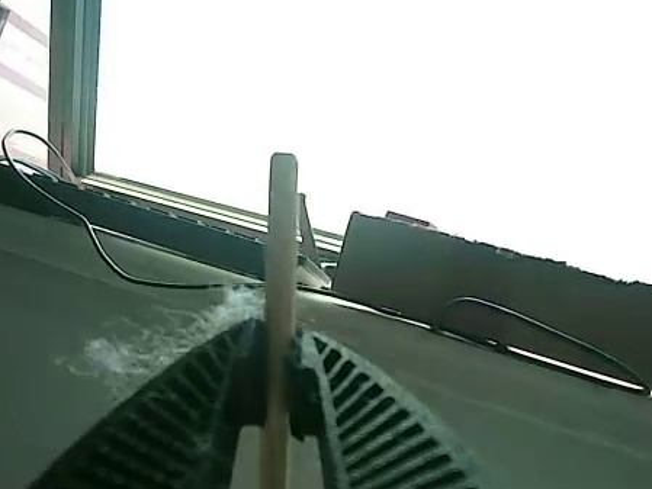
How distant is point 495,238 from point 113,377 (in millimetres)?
477

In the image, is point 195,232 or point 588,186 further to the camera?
point 588,186

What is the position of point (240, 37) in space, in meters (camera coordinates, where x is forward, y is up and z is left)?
(0.784, 0.252, 0.104)

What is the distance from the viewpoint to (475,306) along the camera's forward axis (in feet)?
1.163

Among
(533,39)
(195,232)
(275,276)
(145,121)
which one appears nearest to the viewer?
(275,276)

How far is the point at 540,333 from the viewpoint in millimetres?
342

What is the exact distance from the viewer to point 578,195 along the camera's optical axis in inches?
28.07

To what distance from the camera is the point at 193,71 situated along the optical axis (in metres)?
0.815

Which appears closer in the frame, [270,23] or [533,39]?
[533,39]

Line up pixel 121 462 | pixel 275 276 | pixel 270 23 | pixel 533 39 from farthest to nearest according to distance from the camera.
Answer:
pixel 270 23
pixel 533 39
pixel 275 276
pixel 121 462

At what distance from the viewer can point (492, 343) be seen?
35.2 centimetres

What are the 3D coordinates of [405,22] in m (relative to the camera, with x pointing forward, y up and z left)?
(0.720, 0.248, -0.089)

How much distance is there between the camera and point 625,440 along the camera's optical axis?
1.081ft

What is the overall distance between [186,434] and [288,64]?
72.2 cm

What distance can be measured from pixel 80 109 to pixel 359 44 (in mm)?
382

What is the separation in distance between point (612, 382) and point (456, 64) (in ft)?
1.533

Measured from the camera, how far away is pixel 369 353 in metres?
0.363

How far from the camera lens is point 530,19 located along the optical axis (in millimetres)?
679

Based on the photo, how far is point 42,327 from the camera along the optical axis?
1.455 feet

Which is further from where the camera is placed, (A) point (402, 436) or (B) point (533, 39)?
(B) point (533, 39)

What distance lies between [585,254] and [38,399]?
0.567 m

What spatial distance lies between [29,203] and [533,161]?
20.35 inches

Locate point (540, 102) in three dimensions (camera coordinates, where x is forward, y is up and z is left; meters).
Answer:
(0.697, 0.152, -0.230)
